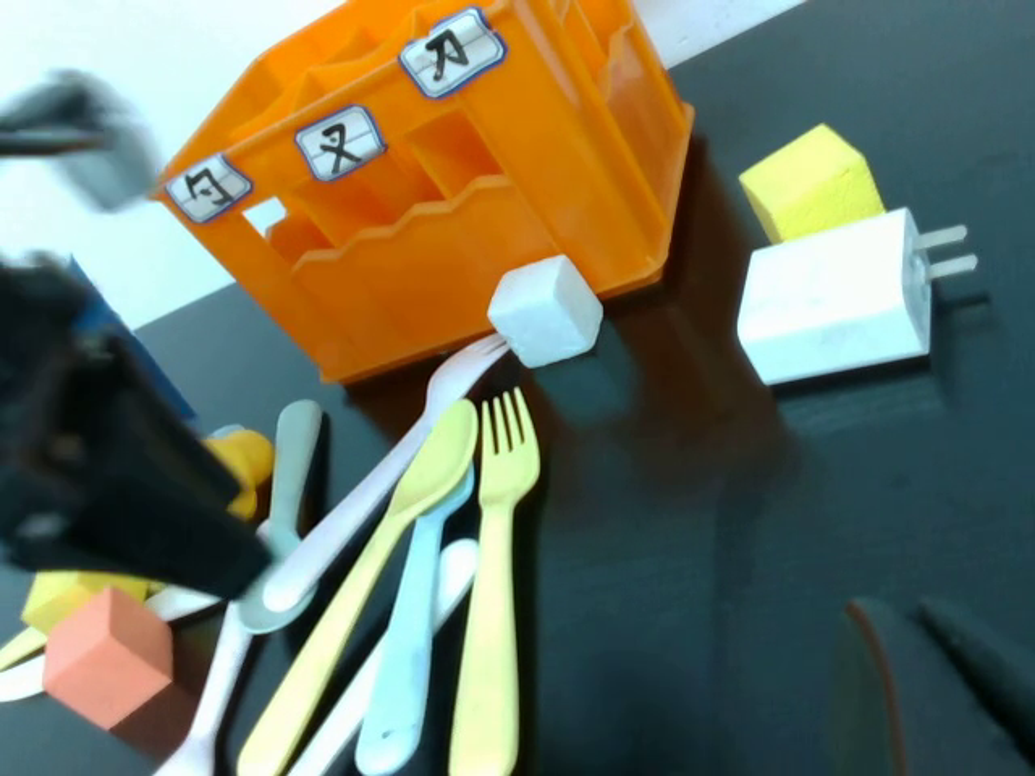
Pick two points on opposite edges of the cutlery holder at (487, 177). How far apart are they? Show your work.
True span ≈ 23.4 cm
Edge pixels: (201, 240), (672, 87)
Apparent span = √((672 - 201)² + (240 - 87)²) = 495 px
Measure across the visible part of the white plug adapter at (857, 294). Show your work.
True span ≈ 7.9 cm
Edge pixels: (737, 319), (970, 271)
Apparent span = √((970 - 737)² + (319 - 271)²) = 238 px
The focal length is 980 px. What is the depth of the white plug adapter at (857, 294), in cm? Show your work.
Depth = focal length · true span / apparent span = 980 · 7.9 / 238 = 32.5 cm
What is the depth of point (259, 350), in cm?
59.5
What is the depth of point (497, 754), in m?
0.285
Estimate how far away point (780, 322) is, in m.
0.326
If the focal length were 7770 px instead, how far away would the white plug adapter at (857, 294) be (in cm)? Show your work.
Depth = focal length · true span / apparent span = 7770 · 7.9 / 238 = 257.9 cm
